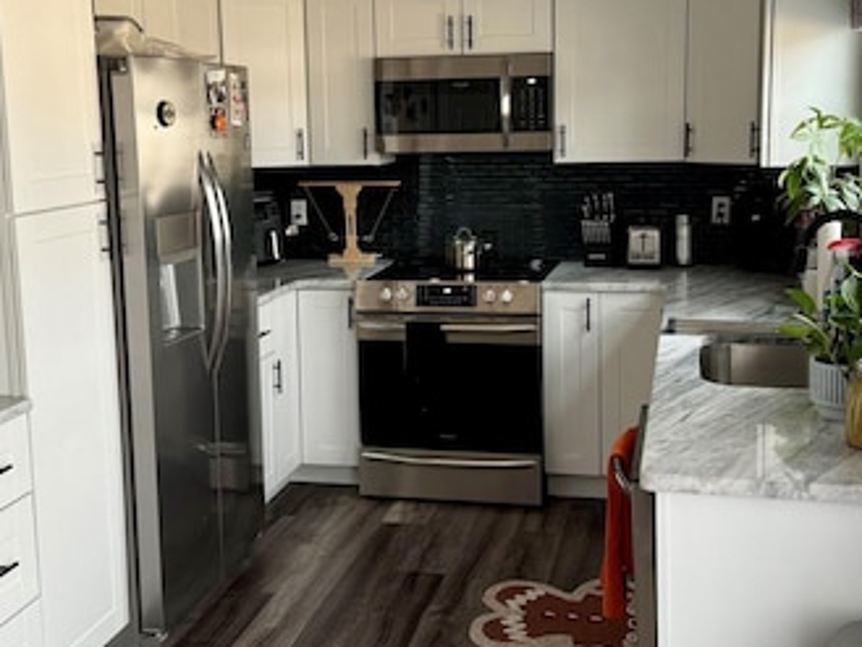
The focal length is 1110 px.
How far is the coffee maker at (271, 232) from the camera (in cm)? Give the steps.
Opposite edges: (268, 192), (269, 264)
Actual size ≈ 32.7 cm
Size in pixels = √((269 − 268)² + (264 − 192)²) = 72 px
Distance = focal length × actual size ÷ size in pixels = 1110 × 32.7 ÷ 72 = 504.1 cm
